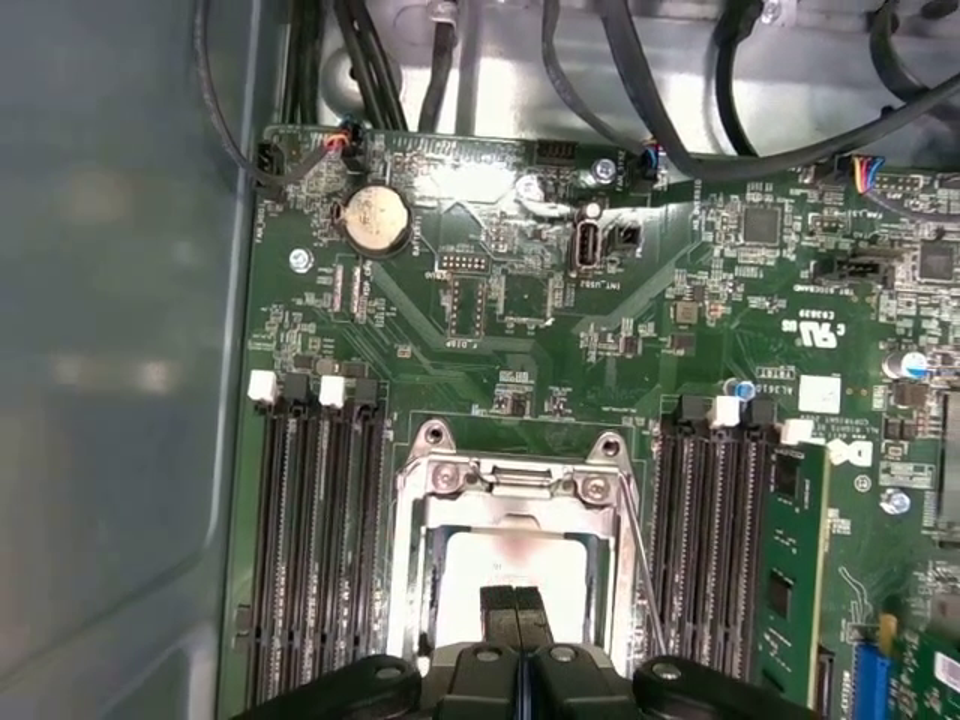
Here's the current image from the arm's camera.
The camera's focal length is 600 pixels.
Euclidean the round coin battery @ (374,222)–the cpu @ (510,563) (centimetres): 11.2
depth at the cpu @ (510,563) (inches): 7.1
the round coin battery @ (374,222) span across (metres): 0.020
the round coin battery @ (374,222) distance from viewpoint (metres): 0.183
